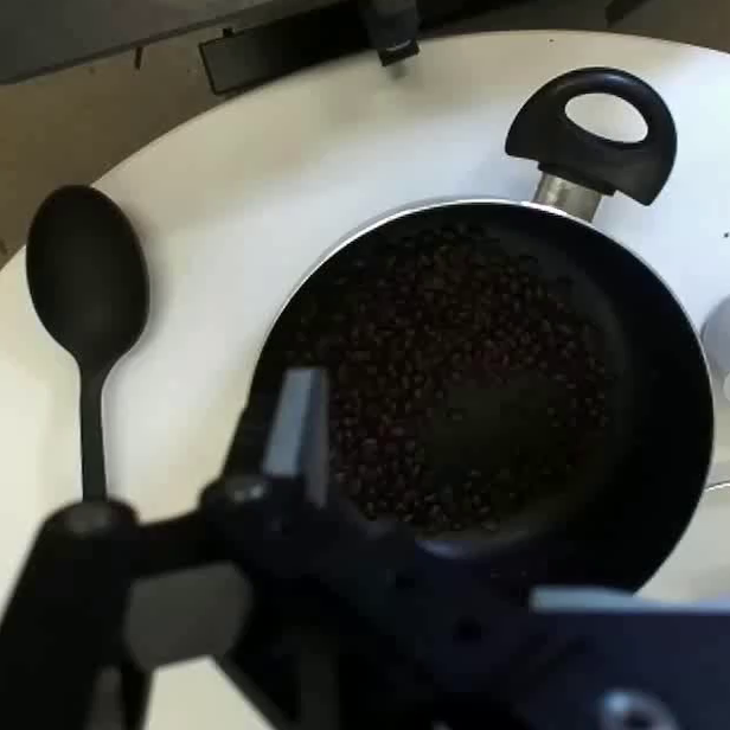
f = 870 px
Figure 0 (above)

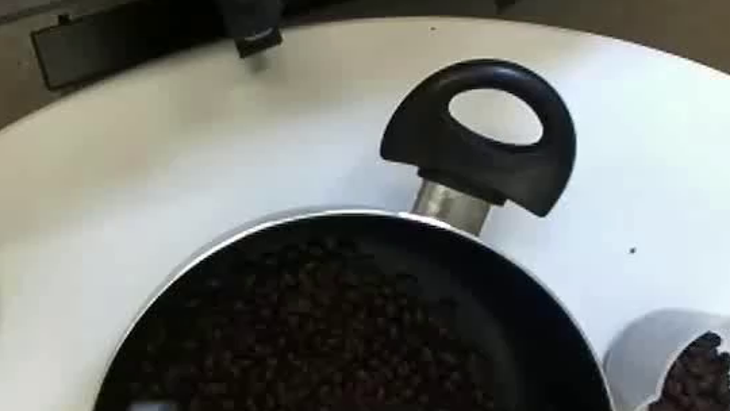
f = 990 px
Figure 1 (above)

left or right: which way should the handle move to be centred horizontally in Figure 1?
left
